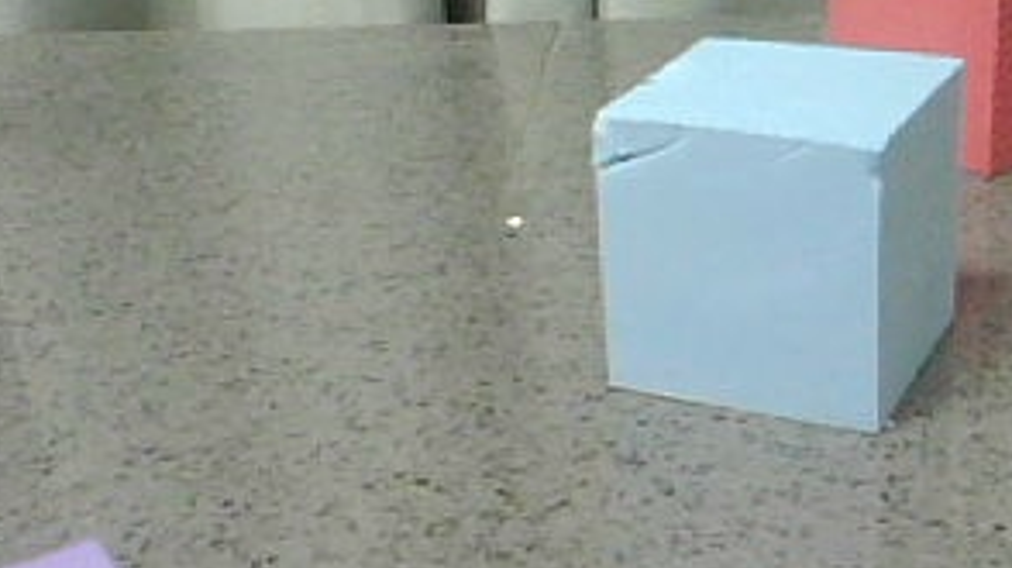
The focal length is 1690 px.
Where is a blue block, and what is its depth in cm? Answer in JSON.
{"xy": [779, 180], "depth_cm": 32.4}
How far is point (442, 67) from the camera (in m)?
0.58
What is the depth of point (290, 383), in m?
0.36
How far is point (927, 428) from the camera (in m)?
0.34
